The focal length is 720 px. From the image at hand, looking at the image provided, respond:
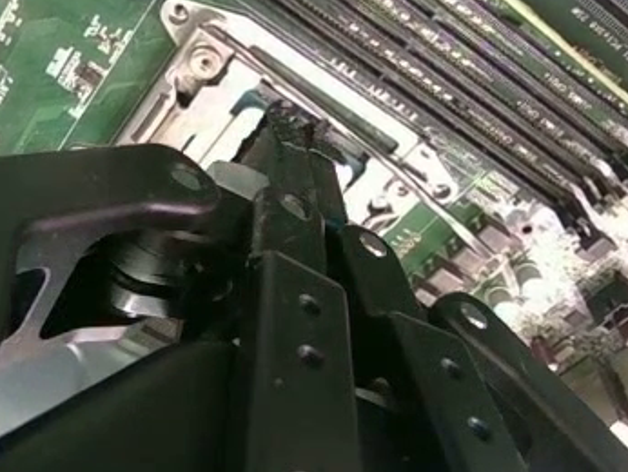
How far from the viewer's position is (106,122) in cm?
20.4

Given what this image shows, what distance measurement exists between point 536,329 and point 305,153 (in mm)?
142

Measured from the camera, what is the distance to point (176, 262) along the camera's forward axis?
0.109 m

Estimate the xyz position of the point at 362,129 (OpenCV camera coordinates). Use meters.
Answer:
(0.013, -0.030, 0.206)

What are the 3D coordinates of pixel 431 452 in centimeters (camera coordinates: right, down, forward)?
(1.3, 2.4, 8.3)

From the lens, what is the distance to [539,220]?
0.756ft

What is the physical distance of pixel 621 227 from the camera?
0.210 meters

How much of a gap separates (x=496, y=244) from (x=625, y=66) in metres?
0.062

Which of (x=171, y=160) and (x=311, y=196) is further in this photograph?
(x=311, y=196)

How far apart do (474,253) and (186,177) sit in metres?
0.140

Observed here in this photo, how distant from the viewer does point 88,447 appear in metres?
0.066

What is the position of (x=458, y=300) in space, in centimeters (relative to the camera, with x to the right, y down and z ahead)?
(2.4, 1.1, 12.5)

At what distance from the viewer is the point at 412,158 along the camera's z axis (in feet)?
0.697

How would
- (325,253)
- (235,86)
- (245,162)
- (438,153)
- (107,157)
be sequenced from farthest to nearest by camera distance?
1. (438,153)
2. (235,86)
3. (245,162)
4. (325,253)
5. (107,157)

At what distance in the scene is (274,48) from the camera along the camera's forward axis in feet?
0.623

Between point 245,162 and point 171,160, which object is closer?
point 171,160

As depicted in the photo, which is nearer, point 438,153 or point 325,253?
point 325,253

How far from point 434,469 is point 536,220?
162mm

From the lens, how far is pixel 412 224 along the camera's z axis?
229 millimetres

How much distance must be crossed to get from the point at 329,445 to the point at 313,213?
5.9 cm

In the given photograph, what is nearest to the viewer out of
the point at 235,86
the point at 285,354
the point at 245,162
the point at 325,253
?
the point at 285,354

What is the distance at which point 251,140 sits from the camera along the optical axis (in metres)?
0.159

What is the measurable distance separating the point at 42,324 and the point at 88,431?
0.104ft
